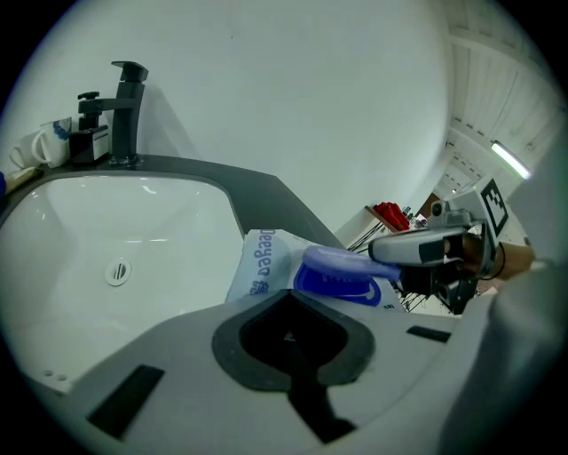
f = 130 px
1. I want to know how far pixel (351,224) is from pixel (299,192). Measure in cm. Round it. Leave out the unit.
78
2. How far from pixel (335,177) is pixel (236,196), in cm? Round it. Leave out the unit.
51
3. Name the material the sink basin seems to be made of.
White glazed ceramic
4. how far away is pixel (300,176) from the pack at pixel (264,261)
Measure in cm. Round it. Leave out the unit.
43
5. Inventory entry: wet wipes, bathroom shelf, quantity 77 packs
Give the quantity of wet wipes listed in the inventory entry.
77 packs
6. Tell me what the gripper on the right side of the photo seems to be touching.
It seems to be touching the blue flap lid of a soft pack.
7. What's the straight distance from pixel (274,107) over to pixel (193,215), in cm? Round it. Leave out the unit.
32
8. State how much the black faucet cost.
I can't tell the faucet's price from the photo.
